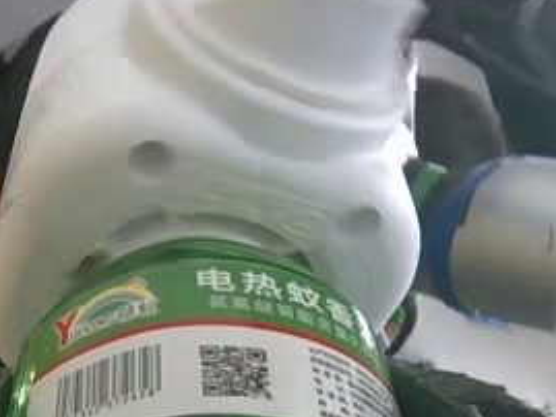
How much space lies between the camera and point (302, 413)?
68mm

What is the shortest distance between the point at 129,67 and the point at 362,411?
0.048 m

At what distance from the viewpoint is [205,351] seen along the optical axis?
0.229 ft

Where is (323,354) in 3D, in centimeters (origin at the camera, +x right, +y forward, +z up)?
(0.4, 7.5, -1.3)

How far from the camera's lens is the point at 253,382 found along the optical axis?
0.068 metres

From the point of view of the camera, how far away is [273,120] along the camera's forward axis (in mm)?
95

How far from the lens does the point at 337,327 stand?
0.081 metres

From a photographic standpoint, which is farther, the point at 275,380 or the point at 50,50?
the point at 50,50

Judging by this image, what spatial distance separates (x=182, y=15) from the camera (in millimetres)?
97

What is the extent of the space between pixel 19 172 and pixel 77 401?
3.7 cm

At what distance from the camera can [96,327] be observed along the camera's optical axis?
2.98 inches

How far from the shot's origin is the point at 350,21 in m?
0.095

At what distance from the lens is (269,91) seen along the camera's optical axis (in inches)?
3.74

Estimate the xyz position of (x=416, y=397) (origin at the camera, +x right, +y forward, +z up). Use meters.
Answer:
(0.014, 0.085, -0.019)

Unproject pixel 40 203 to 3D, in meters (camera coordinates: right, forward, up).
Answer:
(-0.028, 0.094, 0.001)

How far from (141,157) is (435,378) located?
4.0 centimetres

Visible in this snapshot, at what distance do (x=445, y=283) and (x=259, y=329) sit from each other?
0.243 meters
